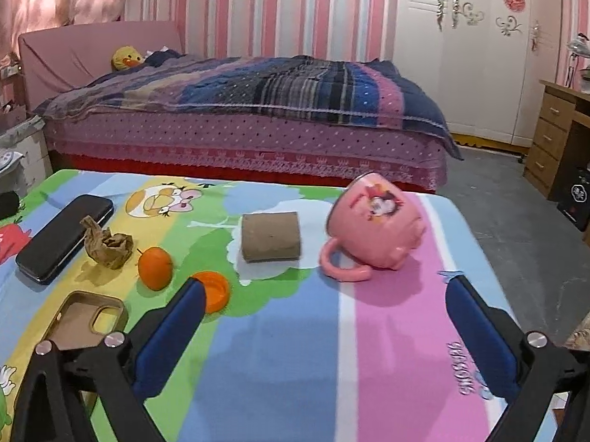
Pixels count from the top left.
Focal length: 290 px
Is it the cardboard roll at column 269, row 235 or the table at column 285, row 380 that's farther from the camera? The cardboard roll.
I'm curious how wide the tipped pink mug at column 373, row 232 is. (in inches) Around 4.0in.
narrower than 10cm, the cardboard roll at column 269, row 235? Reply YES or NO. YES.
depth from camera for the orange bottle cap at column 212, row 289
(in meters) Around 0.230m.
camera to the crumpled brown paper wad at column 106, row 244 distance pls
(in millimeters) Around 229mm.
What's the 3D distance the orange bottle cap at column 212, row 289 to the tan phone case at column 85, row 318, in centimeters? Around 12.9cm.
